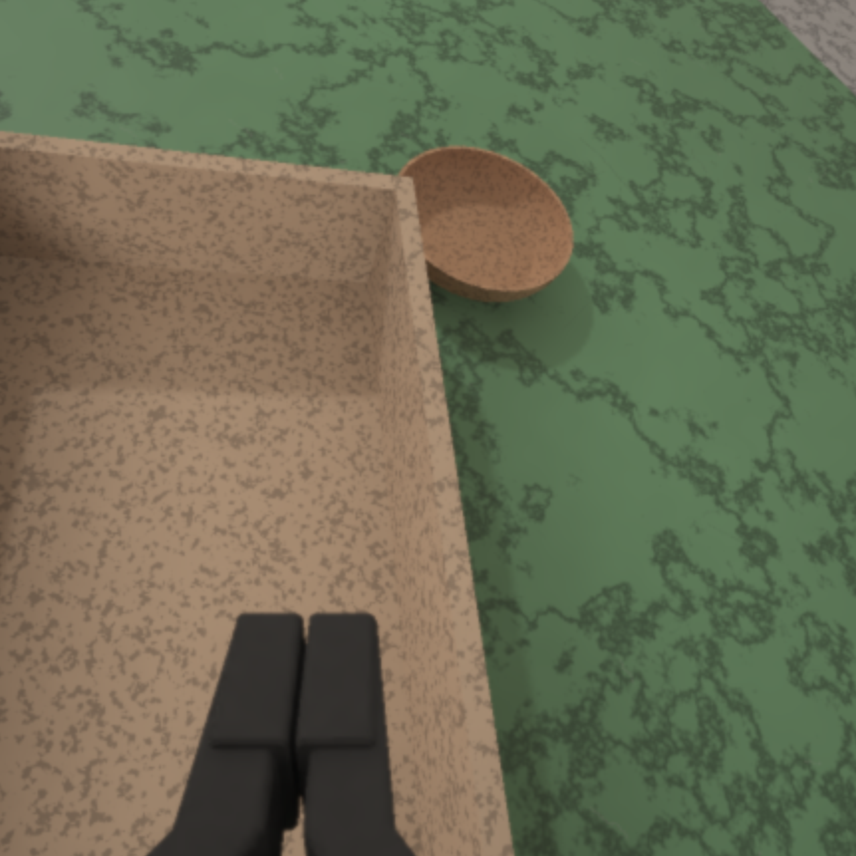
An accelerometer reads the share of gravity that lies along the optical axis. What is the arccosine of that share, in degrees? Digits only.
31

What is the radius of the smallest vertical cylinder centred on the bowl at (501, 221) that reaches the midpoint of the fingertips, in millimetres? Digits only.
213

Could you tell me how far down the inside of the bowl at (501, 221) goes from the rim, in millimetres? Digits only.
18

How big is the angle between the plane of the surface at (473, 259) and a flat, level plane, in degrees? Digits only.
0

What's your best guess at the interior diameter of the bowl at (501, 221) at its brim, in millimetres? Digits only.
81

